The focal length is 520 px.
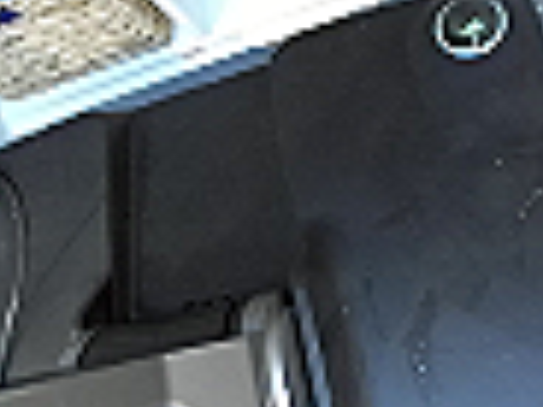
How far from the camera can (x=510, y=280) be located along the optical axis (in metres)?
0.368

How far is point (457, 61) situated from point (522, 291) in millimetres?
188

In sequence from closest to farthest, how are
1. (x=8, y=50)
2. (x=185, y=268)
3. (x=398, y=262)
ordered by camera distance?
(x=398, y=262) < (x=185, y=268) < (x=8, y=50)

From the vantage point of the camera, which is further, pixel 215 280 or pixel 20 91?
pixel 20 91

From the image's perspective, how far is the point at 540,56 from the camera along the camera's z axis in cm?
39.9

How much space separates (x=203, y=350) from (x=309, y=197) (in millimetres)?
192

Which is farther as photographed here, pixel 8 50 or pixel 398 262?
pixel 8 50

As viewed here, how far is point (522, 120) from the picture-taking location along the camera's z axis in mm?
392

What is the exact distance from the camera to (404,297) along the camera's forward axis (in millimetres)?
389

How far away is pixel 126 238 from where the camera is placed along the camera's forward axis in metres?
0.515

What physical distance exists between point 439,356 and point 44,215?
40.9cm

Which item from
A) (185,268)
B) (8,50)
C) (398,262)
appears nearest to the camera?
(398,262)

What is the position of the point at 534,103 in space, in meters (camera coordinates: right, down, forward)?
(0.199, -0.076, 0.393)

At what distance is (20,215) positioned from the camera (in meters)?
0.537

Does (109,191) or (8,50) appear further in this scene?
(8,50)

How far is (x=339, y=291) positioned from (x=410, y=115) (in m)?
0.156

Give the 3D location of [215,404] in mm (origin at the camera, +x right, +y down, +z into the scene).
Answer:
(-30, 108, 276)

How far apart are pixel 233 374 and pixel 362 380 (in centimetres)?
12.8

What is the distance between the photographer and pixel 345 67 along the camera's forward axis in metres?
0.458

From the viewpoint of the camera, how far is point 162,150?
0.555 metres

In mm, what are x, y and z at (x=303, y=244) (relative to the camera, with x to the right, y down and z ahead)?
(27, 34, 426)

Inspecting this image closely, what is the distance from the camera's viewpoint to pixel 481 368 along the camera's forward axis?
0.360 meters

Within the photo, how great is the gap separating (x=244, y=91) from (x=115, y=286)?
23.7 cm
